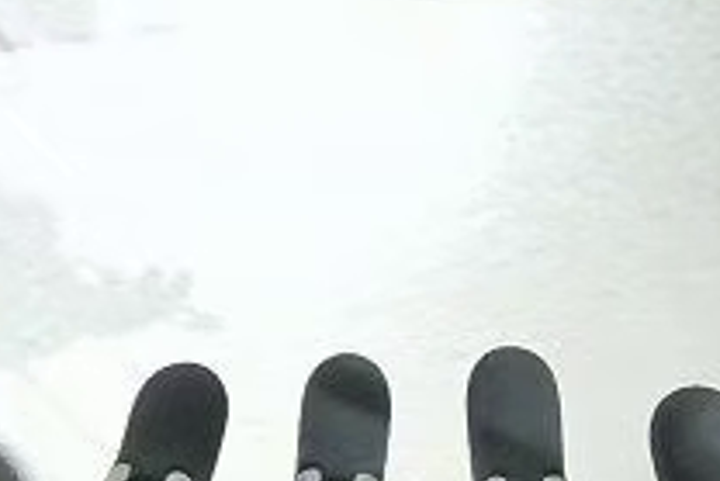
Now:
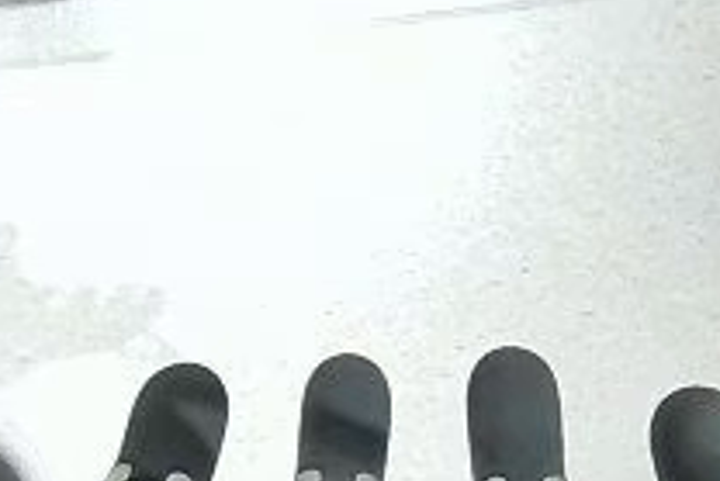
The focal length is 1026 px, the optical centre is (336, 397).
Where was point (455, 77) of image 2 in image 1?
[459, 56]
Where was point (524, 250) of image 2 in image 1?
[531, 232]
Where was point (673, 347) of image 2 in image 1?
[687, 328]
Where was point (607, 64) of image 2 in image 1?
[616, 41]
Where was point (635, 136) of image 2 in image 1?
[644, 115]
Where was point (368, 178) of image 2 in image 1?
[372, 159]
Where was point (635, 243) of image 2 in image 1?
[644, 224]
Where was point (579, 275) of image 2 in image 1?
[587, 256]
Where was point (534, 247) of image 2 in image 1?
[541, 228]
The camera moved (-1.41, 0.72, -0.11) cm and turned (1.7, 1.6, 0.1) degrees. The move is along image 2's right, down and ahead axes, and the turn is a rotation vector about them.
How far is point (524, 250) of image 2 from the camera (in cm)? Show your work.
Same point in image 1: (531, 232)
Lens distortion: small
Corrected for the turn = (531, 232) rotated by (-1.7, -1.6, -0.1) degrees = (500, 264)
Disparity in x = 500 − 524 = -24 px
Pixels from centre = 500 − 336 = 164 px
Depth = (focal length × move right − pixels from centre × move ahead) ÷ disparity = (1026 × (-1.41) − 164 × (-0.11)) ÷ (-24) = (-1446.66 − (-18.04)) ÷ (-24) = -1428.62 ÷ (-24) = 59.5 cm
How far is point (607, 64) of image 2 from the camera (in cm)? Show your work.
Same point in image 1: (616, 41)
Lens distortion: small
Corrected for the turn = (616, 41) rotated by (-1.7, -1.6, -0.1) degrees = (582, 77)
Disparity in x = 582 − 607 = -25 px
Pixels from centre = 582 − 336 = 246 px
Depth = (focal length × move right − pixels from centre × move ahead) ÷ disparity = (1026 × (-1.41) − 246 × (-0.11)) ÷ (-25) = (-1446.66 − (-27.06)) ÷ (-25) = -1419.6 ÷ (-25) = 56.8 cm
